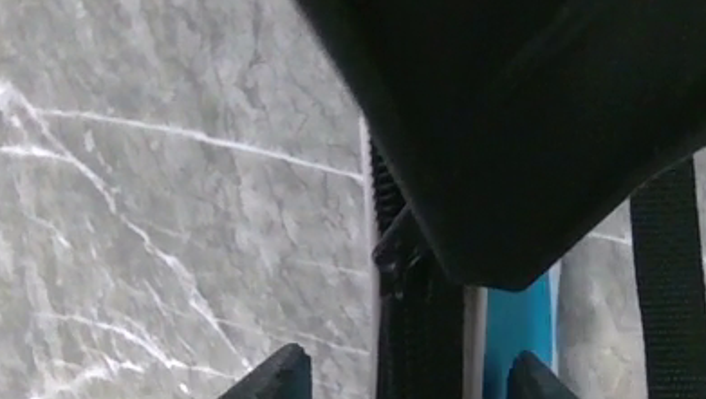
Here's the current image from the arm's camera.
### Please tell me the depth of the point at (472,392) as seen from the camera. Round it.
12 cm

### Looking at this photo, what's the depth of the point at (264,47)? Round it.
34 cm

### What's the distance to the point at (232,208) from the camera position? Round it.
36 cm

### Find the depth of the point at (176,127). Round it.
36 cm

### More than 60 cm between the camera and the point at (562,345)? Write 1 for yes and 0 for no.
0

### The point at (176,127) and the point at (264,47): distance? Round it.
6 cm

